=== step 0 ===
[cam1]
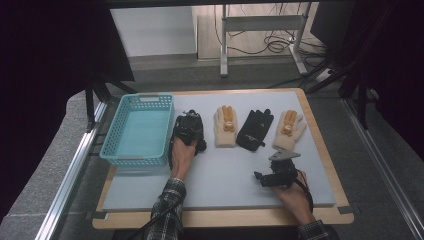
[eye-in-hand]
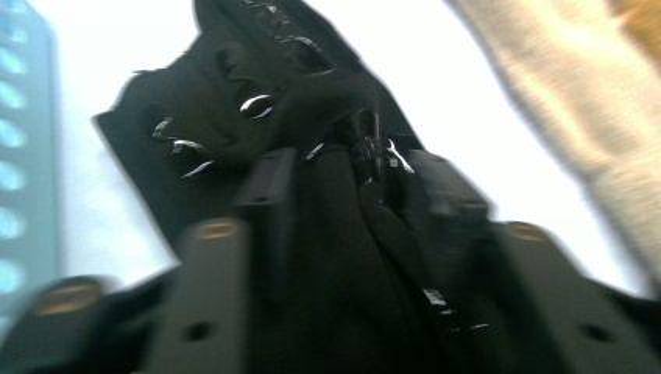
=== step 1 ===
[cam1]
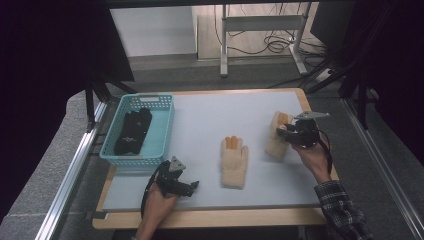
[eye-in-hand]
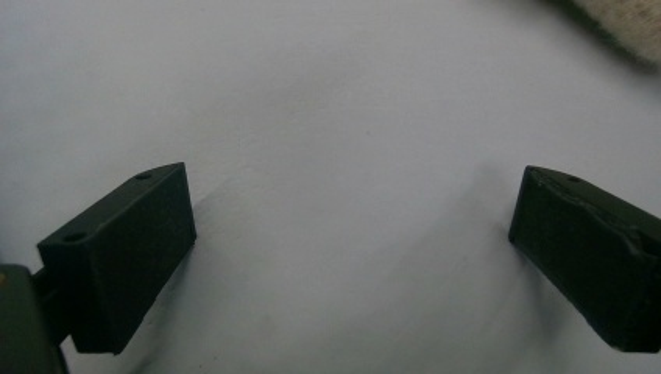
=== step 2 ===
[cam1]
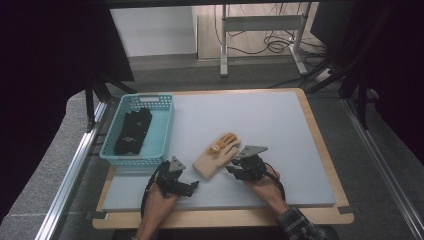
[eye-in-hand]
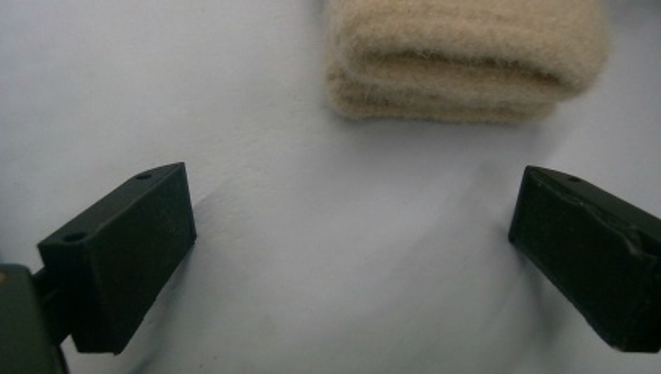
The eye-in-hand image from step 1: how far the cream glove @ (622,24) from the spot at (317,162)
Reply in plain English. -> Just about 13.4 centimetres.
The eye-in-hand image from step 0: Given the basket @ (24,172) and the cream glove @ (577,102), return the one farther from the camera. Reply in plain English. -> The cream glove.
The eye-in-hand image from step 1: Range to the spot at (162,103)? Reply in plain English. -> Looks like 11.6 centimetres.
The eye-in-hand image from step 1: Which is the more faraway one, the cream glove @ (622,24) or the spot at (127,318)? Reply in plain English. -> The cream glove @ (622,24) is the more distant one.
